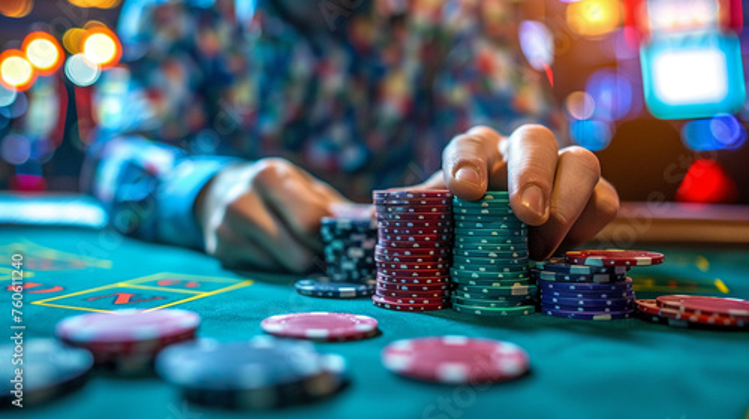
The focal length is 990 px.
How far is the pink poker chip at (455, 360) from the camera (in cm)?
30.1
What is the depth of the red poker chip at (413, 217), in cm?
39.9
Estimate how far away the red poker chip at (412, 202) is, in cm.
40.0
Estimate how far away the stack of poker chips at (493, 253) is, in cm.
39.0
